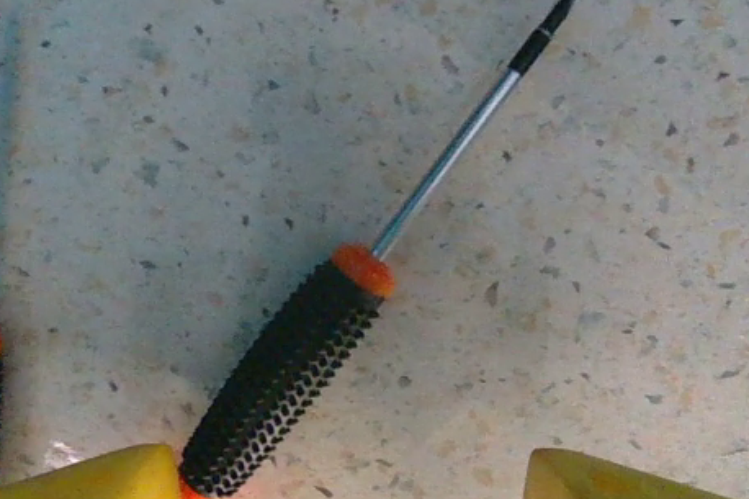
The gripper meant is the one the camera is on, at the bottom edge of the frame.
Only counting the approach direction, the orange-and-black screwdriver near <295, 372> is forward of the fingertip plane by 0.011 m.
